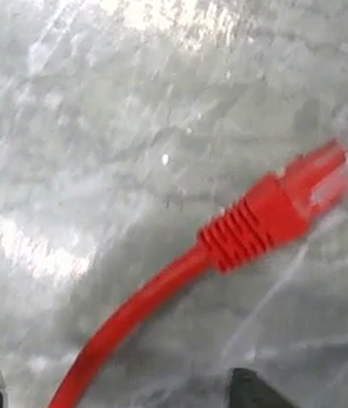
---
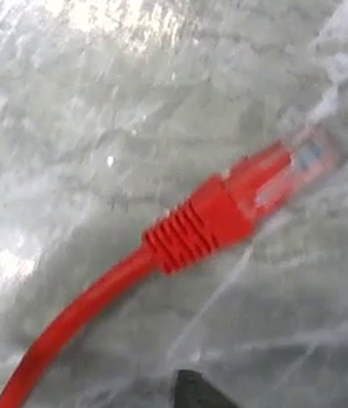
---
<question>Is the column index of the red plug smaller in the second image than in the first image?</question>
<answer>yes</answer>
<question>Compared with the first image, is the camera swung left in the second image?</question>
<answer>no</answer>
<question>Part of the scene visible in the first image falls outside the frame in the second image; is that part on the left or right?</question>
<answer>left</answer>
